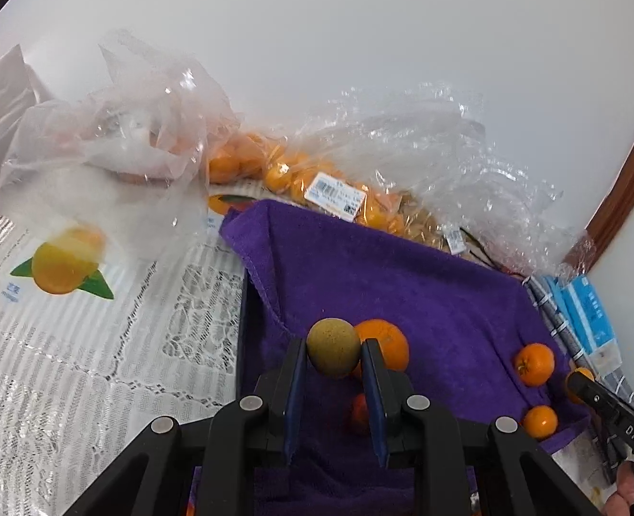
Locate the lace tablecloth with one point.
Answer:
[74,361]

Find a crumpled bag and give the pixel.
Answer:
(98,140)

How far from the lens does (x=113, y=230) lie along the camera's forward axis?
18.5cm

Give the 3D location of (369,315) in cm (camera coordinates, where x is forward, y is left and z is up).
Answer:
(21.8, -4.0, -4.4)

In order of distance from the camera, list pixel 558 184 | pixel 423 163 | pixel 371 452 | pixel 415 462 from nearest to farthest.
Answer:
pixel 415 462 < pixel 371 452 < pixel 423 163 < pixel 558 184

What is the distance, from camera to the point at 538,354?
0.206 m

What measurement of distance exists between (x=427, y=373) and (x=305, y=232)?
0.142m

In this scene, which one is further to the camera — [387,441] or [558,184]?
[558,184]

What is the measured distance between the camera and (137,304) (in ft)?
0.508

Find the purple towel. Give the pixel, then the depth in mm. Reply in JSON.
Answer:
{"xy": [385, 270], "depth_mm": 263}

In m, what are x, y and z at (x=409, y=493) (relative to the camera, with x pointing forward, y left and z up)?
(0.093, -0.039, -0.103)

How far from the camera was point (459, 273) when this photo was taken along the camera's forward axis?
0.288 metres

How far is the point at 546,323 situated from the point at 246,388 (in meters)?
0.356

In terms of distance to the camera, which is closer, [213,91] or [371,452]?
[371,452]

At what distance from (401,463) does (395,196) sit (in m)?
0.316

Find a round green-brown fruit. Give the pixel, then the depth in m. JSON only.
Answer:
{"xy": [333, 346], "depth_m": 0.107}

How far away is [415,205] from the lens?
1.139ft

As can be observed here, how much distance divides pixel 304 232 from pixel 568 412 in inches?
12.61

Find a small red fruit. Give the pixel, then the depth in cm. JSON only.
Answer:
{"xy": [359, 413], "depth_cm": 13.5}

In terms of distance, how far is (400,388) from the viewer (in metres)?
0.081

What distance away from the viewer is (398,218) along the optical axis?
1.077 feet

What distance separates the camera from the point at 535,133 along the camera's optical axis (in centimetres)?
36.5
